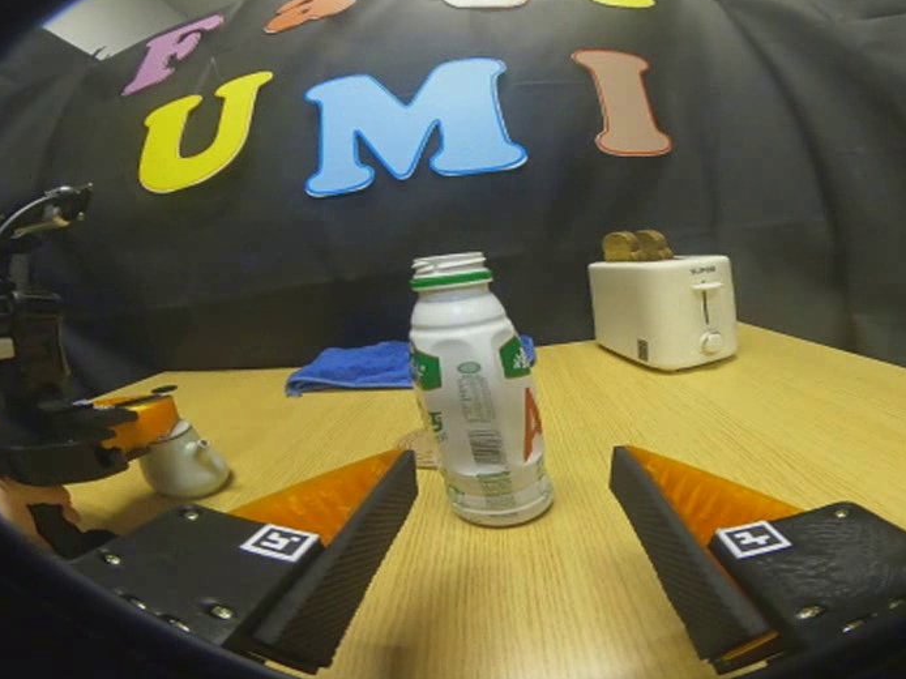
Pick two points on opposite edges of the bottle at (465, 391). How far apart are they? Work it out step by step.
Actual size ≈ 5.5 cm
Endpoints: (418, 401), (532, 377)
Size in the image = √((532 - 418)² + (401 - 377)²) = 116 px
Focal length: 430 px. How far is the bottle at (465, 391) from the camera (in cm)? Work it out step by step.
Distance from the camera = focal length × actual size / size in the image = 430 × 5.5 / 116 = 20.4 cm
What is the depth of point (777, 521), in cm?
7.7
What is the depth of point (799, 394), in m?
0.33
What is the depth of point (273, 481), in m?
0.29
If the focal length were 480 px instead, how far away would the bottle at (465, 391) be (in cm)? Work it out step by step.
Distance from the camera = focal length × actual size / size in the image = 480 × 5.5 / 116 = 22.8 cm
